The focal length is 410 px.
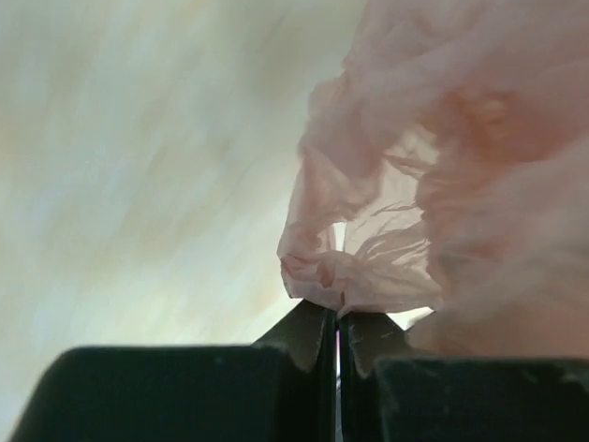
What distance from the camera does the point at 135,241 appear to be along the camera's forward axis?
0.22 meters

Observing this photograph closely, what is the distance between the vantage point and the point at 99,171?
206 millimetres

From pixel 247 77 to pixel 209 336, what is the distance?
0.15 metres

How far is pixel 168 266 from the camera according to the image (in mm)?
226

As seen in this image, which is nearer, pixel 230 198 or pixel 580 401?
pixel 580 401

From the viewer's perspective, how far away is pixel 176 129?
0.710ft

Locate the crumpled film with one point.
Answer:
[361,267]

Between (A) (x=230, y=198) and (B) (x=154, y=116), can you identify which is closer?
(B) (x=154, y=116)

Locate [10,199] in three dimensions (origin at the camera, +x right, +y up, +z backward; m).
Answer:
(-0.125, 0.009, -0.193)

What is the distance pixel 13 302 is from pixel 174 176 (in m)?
0.09

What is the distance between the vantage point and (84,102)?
0.20m

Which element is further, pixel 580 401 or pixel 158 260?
pixel 158 260

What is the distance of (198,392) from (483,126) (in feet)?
0.51

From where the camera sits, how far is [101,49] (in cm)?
19.8

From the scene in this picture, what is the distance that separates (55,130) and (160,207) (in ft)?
0.19

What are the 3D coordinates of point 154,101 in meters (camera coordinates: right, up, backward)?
(-0.070, 0.060, -0.210)

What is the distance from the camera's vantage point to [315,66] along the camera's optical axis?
0.24 metres

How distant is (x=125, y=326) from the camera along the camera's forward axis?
0.22 metres
